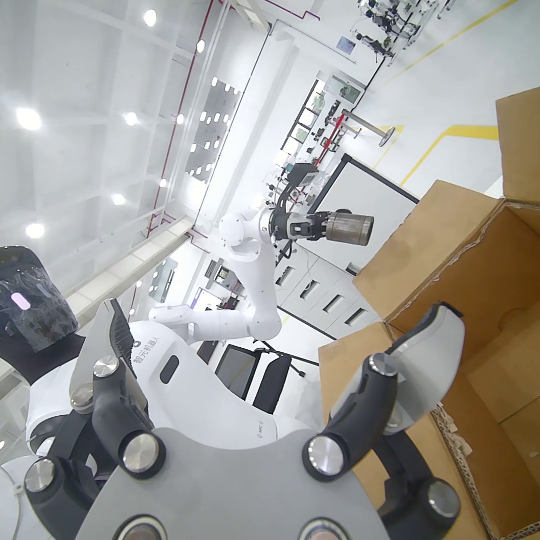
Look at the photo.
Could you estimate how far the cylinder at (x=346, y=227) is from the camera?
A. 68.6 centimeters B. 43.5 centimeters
B. 43.5 centimeters

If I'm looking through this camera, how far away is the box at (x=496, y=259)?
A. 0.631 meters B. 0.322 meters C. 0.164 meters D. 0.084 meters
B. 0.322 meters

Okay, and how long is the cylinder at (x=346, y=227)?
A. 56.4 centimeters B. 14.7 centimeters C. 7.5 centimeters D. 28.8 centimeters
C. 7.5 centimeters

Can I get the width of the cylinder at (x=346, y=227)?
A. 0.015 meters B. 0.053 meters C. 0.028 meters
B. 0.053 meters

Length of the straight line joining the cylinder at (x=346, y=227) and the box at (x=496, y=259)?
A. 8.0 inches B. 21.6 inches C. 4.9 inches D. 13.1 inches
A. 8.0 inches

